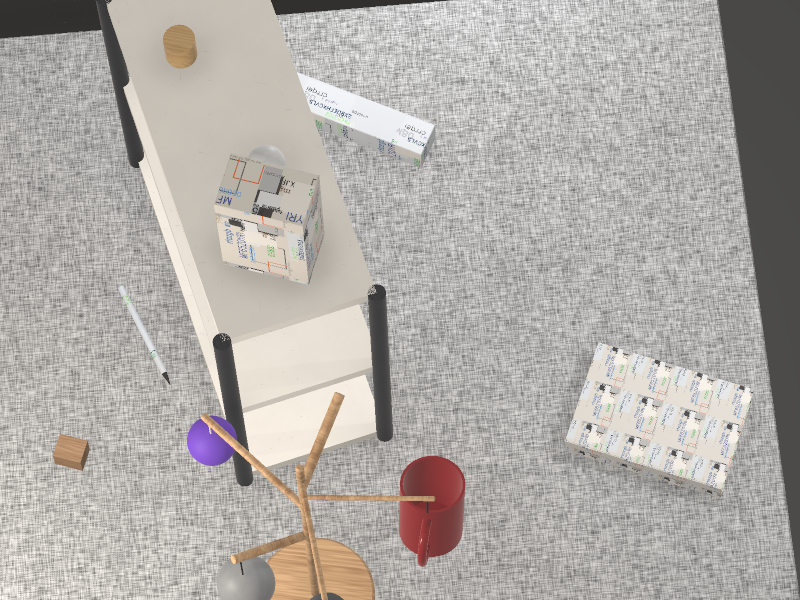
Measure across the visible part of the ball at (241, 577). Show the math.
Actual size ~ 6.4 cm
Edge pixels: (217, 577), (274, 577)
Size in pixels = 274 - 217 = 57 px
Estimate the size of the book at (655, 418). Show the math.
Actual size ~ 19.6 cm
Edge pixels: (580, 395), (737, 443)
Size in pixels = sqrt((737 - 580)**2 + (443 - 395)**2) = 164 px
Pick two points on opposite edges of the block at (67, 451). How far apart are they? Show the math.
Actual size ~ 4.0 cm
Edge pixels: (55, 448), (87, 456)
Size in pixels = sqrt((87 - 55)**2 + (456 - 448)**2) = 33 px
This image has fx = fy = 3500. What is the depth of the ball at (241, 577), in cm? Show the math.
Depth = focal length * actual size / size in pixels = 3500 * 6.4 / 57 = 393.0 cm
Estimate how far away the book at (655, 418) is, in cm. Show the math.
Depth = focal length * actual size / size in pixels = 3500 * 19.6 / 164 = 418.3 cm
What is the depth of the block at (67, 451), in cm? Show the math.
Depth = focal length * actual size / size in pixels = 3500 * 4.0 / 33 = 424.2 cm
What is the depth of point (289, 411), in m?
4.231
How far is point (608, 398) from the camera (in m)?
4.213
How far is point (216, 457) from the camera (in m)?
3.941
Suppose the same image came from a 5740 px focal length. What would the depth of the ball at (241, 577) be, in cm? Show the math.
Depth = focal length * actual size / size in pixels = 5740 * 6.4 / 57 = 644.5 cm
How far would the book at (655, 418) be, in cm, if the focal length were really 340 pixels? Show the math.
Depth = focal length * actual size / size in pixels = 340 * 19.6 / 164 = 40.6 cm
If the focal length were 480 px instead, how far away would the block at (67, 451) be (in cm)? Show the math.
Depth = focal length * actual size / size in pixels = 480 * 4.0 / 33 = 58.2 cm
